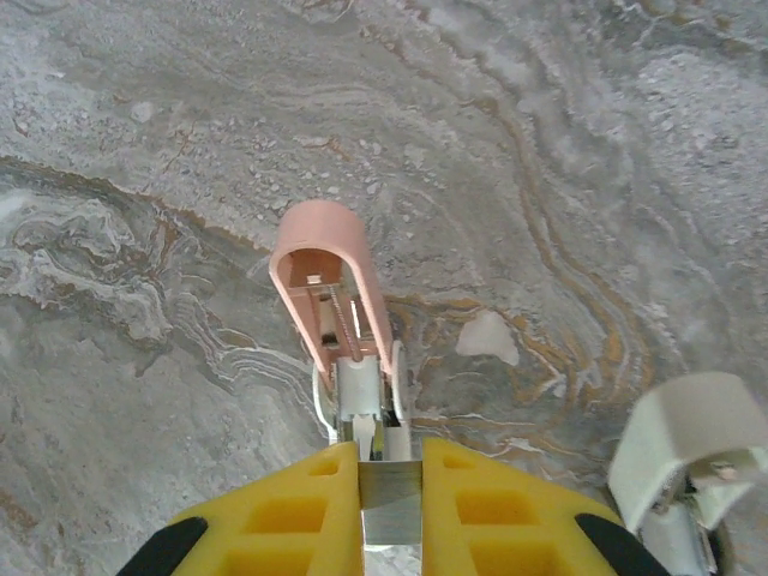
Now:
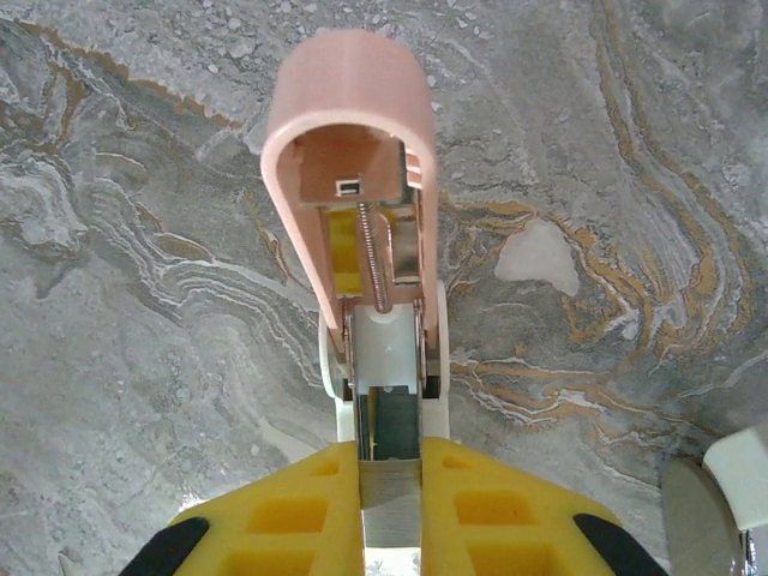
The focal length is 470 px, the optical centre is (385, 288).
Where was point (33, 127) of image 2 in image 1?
[141, 260]
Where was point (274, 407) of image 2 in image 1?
[297, 454]
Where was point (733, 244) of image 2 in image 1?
[632, 322]
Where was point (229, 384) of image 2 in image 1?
[266, 437]
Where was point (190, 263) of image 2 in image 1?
[240, 349]
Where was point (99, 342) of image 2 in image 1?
[175, 408]
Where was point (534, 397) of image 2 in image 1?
[490, 444]
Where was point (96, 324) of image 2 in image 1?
[174, 395]
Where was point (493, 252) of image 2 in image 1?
[454, 335]
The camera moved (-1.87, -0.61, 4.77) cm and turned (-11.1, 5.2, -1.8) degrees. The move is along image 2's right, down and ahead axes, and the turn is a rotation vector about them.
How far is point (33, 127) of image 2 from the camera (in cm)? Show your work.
In image 1: (141, 260)
Lens distortion: small
Without the rotation = (141, 260) rotated by (11.1, -5.2, 1.8) degrees = (77, 153)
Disparity in x = 77 - 33 = 44 px
Pixels from centre = 77 - 385 = -308 px
Depth = (focal length × move right - pixels from centre × move ahead) / disparity = (470 × (-1.87) - (-308) × 4.77) / 44 = (-878.9 - (-1469.16)) / 44 = 590.26 / 44 = 13.4 cm
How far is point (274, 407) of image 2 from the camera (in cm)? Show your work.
In image 1: (297, 454)
Lens distortion: small
Without the rotation = (297, 454) rotated by (11.1, -5.2, 1.8) degrees = (253, 356)
Disparity in y = 356 - 407 = -51 px
Pixels from centre = 356 - 288 = 68 px
Depth = (focal length × move down - pixels from centre × move ahead) / disparity = (470 × (-0.61) - 68 × 4.77) / (-51) = (-286.7 - 324.36) / (-51) = -611.06 / (-51) = 12.0 cm
